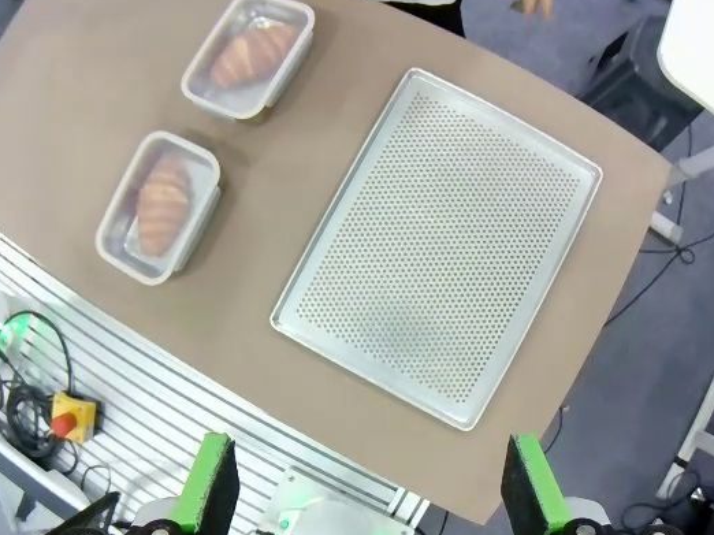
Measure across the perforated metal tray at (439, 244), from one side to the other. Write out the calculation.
Physical size ≈ 30.9 cm
Opposite edges: (336, 192), (541, 302)
Size in pixels = √((541 - 336)² + (302 - 192)²) = 233 px
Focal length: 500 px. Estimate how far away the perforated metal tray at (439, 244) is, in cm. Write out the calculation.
Distance from the camera = focal length × physical size / size in pixels = 500 × 30.9 / 233 = 66.3 cm
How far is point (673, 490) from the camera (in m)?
1.485
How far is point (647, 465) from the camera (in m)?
1.479
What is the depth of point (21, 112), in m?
0.674
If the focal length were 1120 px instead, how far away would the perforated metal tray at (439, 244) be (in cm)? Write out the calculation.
Distance from the camera = focal length × physical size / size in pixels = 1120 × 30.9 / 233 = 148.5 cm
